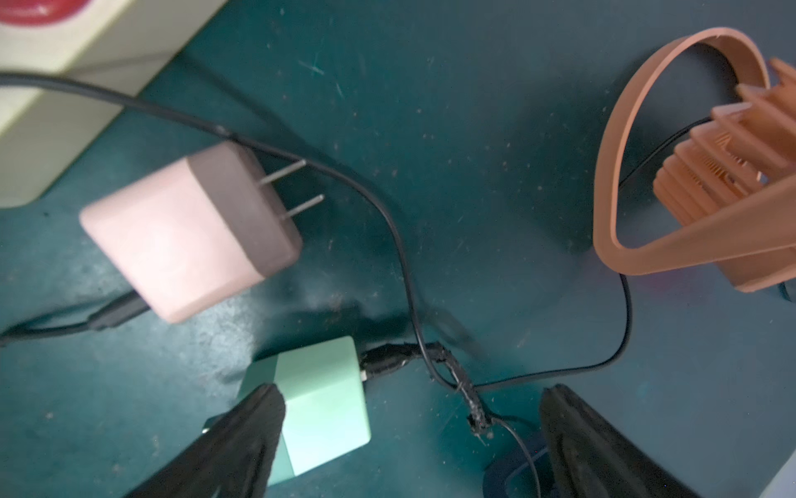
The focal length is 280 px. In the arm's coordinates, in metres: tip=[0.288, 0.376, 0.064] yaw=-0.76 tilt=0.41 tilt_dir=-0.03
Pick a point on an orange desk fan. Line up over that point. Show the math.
Orange desk fan: pixel (711, 172)
Where the gripper would land: (380, 342)
Error right in the picture ≈ 0.146 m
Error up in the picture ≈ 0.074 m
Picture right, in the arm's axes = (cos(yaw), sin(yaw)) = (cos(-0.76), sin(-0.76)) = (0.725, -0.689)
Picture up, in the arm's axes = (-sin(yaw), cos(yaw)) = (0.689, 0.725)
Move = error right * picture right + error up * picture up = 0.146 * (0.725, -0.689) + 0.074 * (0.689, 0.725) = (0.157, -0.047) m
New position = tip + move = (0.288, 0.376) + (0.157, -0.047) = (0.445, 0.329) m
Length of the move = sqrt(0.157^2 + (-0.047)^2) = 0.164 m
Already lined up (within 0.02 m)? 0.164 >= 0.02, so no
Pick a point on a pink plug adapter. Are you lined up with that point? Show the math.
Pink plug adapter: pixel (190, 233)
Where the gripper would land: (380, 342)
Error right in the picture ≈ -0.062 m
Error up in the picture ≈ 0.055 m
Picture right, in the arm's axes = (cos(yaw), sin(yaw)) = (cos(-0.76), sin(-0.76)) = (0.725, -0.689)
Picture up, in the arm's axes = (-sin(yaw), cos(yaw)) = (0.689, 0.725)
Move = error right * picture right + error up * picture up = -0.062 * (0.725, -0.689) + 0.055 * (0.689, 0.725) = (-0.007, 0.083) m
New position = tip + move = (0.288, 0.376) + (-0.007, 0.083) = (0.281, 0.459) m
Length of the move = sqrt((-0.007)^2 + 0.083^2) = 0.083 m
Lined up (within 0.02 m)? 0.083 >= 0.02, so no
